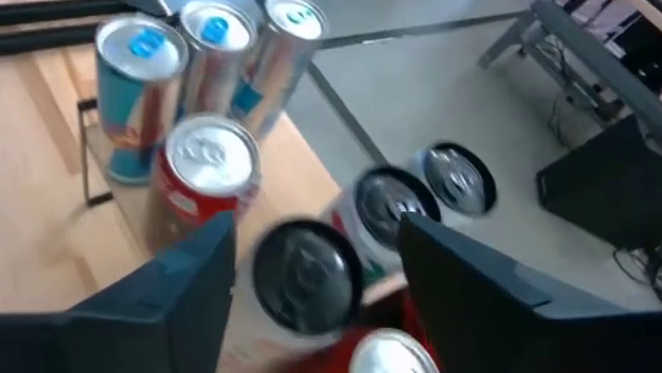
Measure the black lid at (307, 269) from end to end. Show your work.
True size ≈ 5.0 cm
Endpoints: (307, 220), (307, 334)
Size in the image = 334 − 220 = 114 px
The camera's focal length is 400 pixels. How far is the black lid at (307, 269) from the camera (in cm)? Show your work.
Depth = focal length × true size ÷ size in the image = 400 × 5.0 ÷ 114 = 17.5 cm
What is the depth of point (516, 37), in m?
2.615
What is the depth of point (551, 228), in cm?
205.9
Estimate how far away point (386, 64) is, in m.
2.369
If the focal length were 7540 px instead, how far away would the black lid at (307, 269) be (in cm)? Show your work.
Depth = focal length × true size ÷ size in the image = 7540 × 5.0 ÷ 114 = 330.7 cm
